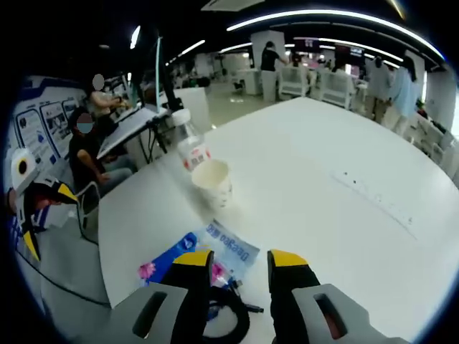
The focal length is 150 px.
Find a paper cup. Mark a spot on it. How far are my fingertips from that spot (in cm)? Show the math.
Where the fingertips would meet: at (248, 241), depth ≈ 12.8 cm
Paper cup: at (211, 175), depth ≈ 26.4 cm
Ahead = object depth − fingertip depth = 26.4 − 12.8 = 13.6 cm
Right of the fingertips ≈ -5.4 cm
Down from the fingertips ≈ -6.2 cm
Distance = √(ahead² + right² + down²) = √(13.6² + (-5.4)² + (-6.2)²) = 15.9 cm
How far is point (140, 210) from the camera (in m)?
0.315
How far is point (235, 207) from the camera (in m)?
0.301
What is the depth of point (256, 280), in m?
0.191
